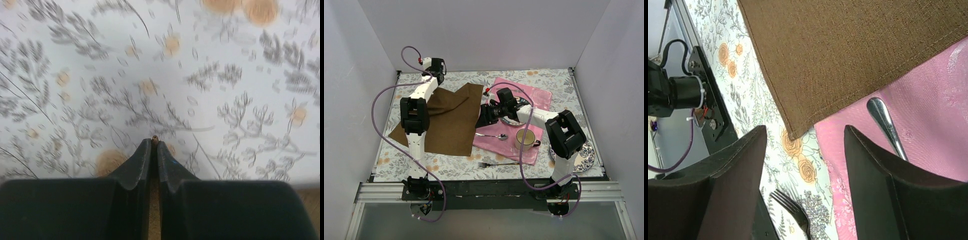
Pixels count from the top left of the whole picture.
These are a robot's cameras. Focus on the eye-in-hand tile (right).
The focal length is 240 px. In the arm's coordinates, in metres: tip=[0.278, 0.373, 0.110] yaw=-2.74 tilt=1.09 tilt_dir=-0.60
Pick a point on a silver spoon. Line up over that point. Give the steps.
Silver spoon: at (885, 125)
Going straight down, the gripper lands at: (878, 119)
Gap right in the picture ≈ 0.007 m
Gap up in the picture ≈ -0.004 m
Picture right, in the arm's axes = (cos(yaw), sin(yaw)) = (cos(-2.74), sin(-2.74)) = (-0.920, -0.391)
Picture up, in the arm's axes = (-sin(yaw), cos(yaw)) = (0.391, -0.920)
Move = gap right · picture right + gap up · picture up = 0.007 · (-0.920, -0.391) + (-0.004) · (0.391, -0.920) = (-0.008, 0.001) m
New position = tip + move = (0.278, 0.373) + (-0.008, 0.001) = (0.270, 0.374) m
Distance to move = √((-0.008)² + 0.001²) = 0.008 m
Lined up before the move (within 0.02 m)? 0.008 < 0.02, so yes
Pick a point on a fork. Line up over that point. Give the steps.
Fork: at (793, 206)
Going straight down, the gripper lands at: (878, 119)
Gap right in the picture ≈ -0.118 m
Gap up in the picture ≈ -0.119 m
Picture right, in the arm's axes = (cos(yaw), sin(yaw)) = (cos(-2.74), sin(-2.74)) = (-0.920, -0.391)
Picture up, in the arm's axes = (-sin(yaw), cos(yaw)) = (0.391, -0.920)
Move = gap right · picture right + gap up · picture up = -0.118 · (-0.920, -0.391) + (-0.119) · (0.391, -0.920) = (0.062, 0.156) m
New position = tip + move = (0.278, 0.373) + (0.062, 0.156) = (0.340, 0.529) m
Distance to move = √(0.062² + 0.156²) = 0.168 m
Lined up before the move (within 0.02 m)? 0.168 ≥ 0.02, so no
